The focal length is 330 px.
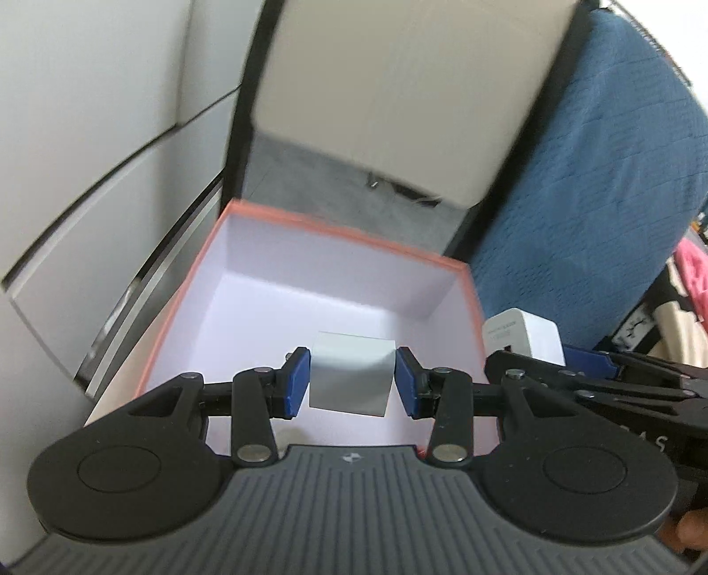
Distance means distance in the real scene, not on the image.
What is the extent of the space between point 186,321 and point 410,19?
14.71 inches

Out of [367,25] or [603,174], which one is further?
[603,174]

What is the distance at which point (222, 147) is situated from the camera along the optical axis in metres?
0.659

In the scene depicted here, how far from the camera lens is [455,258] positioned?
0.450 meters

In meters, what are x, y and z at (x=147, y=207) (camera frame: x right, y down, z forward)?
(-0.337, -0.124, 0.449)

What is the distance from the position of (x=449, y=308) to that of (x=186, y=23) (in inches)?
21.92

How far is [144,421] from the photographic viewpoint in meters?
0.062

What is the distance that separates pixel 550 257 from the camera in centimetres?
40.9

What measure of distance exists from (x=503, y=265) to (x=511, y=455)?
41.9cm

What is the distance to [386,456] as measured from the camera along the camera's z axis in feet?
0.198

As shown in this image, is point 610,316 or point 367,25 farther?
point 610,316

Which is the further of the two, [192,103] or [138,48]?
[192,103]

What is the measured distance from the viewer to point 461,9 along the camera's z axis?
8.82 inches

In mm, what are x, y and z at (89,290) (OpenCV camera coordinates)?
(-370, 9, 350)

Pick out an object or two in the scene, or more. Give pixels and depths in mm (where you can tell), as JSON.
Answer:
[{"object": "blue quilted cover", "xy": [598, 212], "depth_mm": 355}, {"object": "small white cube", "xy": [352, 381], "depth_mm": 145}, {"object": "white charger block", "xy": [522, 339], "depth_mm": 156}, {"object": "pink-rimmed box", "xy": [341, 230]}]

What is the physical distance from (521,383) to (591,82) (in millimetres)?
385

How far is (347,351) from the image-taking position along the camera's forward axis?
0.144 metres

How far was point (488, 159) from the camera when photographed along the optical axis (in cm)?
35.0
